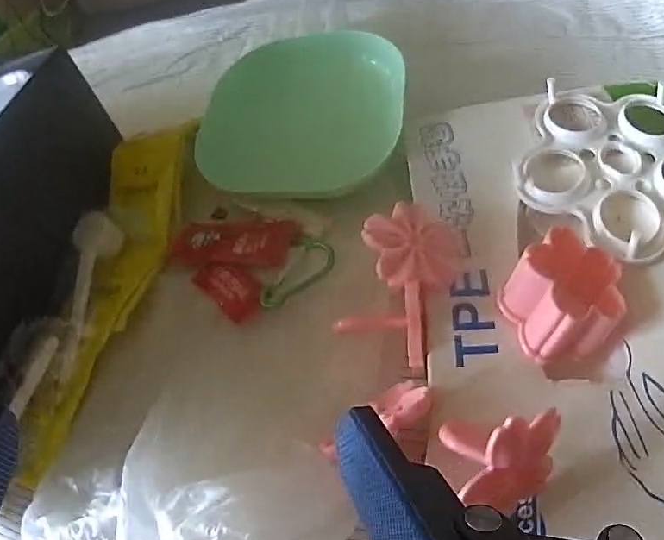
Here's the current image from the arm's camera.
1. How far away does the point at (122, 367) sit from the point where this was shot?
Its depth is about 10.4 inches.
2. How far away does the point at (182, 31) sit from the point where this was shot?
Its depth is about 19.6 inches.
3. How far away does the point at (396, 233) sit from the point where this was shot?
Its depth is about 9.1 inches.
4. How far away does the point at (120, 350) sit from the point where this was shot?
Its depth is about 10.7 inches.
